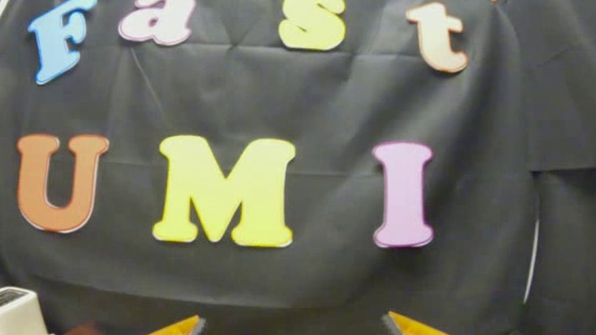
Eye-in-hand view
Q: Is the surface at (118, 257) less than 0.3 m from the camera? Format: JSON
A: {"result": false}
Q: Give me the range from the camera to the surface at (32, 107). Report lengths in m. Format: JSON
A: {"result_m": 0.796}
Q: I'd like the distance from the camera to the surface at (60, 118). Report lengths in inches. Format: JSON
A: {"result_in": 31.7}
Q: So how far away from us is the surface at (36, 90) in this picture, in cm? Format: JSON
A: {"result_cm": 80.5}
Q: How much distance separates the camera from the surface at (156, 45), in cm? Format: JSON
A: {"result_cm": 88.3}
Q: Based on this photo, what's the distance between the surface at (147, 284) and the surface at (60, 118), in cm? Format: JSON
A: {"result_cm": 58.9}
